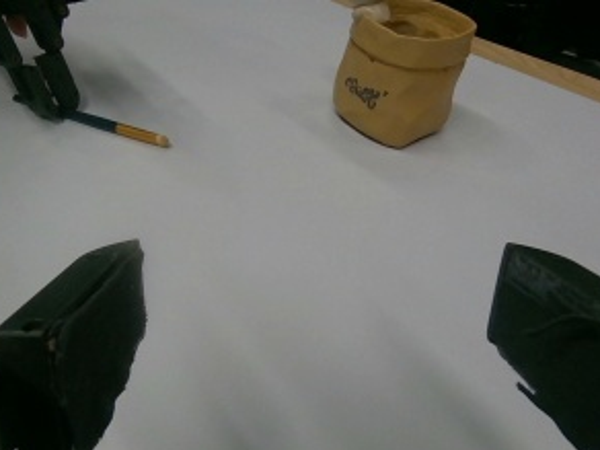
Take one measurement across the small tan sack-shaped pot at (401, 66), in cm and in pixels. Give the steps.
Real size: about 7.5 cm
Edges: (346, 52), (453, 87)
Size in pixels = sqrt((453 - 346)^2 + (87 - 52)^2) = 113 px
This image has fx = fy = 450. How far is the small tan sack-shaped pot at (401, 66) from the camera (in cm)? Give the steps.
Distance = focal length * real size / size in pixels = 450 * 7.5 / 113 = 29.9 cm
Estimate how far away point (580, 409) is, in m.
0.07
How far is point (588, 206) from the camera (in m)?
0.27
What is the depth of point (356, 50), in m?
0.30
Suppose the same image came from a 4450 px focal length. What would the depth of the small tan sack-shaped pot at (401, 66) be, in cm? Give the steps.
Distance = focal length * real size / size in pixels = 4450 * 7.5 / 113 = 295.4 cm
